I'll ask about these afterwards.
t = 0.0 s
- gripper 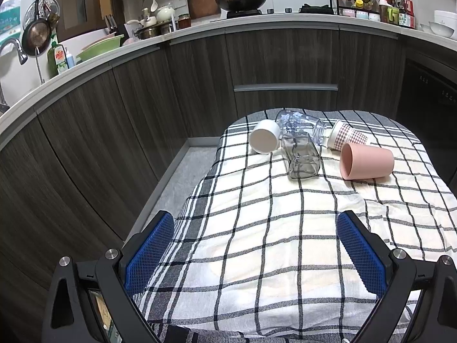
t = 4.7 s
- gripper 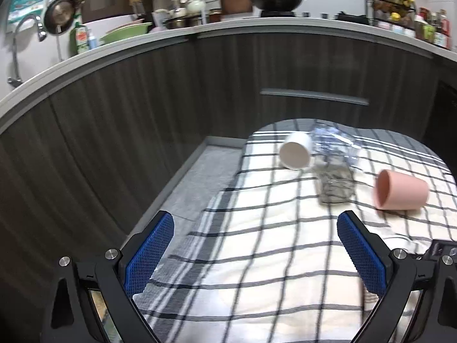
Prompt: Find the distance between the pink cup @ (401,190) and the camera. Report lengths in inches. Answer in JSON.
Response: {"value_in": 10.5}

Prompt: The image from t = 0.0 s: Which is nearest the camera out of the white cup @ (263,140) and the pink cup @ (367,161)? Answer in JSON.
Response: {"value": "pink cup"}

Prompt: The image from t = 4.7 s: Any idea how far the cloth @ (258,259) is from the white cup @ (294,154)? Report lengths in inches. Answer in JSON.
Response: {"value_in": 8.6}

